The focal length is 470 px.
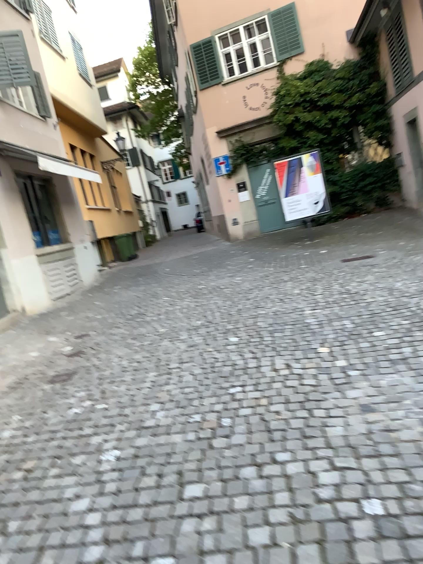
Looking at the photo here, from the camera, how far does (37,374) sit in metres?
4.43

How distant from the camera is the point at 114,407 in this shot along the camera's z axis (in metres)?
3.40

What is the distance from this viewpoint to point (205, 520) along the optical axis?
204 centimetres

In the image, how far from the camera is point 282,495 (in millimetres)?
2100

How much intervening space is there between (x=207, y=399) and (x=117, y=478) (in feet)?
3.08

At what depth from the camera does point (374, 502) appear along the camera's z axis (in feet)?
6.44

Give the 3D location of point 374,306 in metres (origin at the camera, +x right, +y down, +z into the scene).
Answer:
(1.65, 0.30, 4.70)

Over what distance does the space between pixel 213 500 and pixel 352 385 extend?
1.35m

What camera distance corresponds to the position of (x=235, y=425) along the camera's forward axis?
9.27 feet

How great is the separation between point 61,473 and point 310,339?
233 cm

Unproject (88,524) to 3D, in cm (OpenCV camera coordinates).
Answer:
(-57, 115, 217)

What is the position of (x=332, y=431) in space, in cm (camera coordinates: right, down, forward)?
(67, 85, 256)

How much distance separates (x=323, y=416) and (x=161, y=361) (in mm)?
1903

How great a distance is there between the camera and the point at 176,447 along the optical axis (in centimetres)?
270

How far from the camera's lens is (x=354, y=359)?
11.5 ft

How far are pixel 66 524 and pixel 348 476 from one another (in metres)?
1.33

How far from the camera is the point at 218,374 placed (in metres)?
3.70
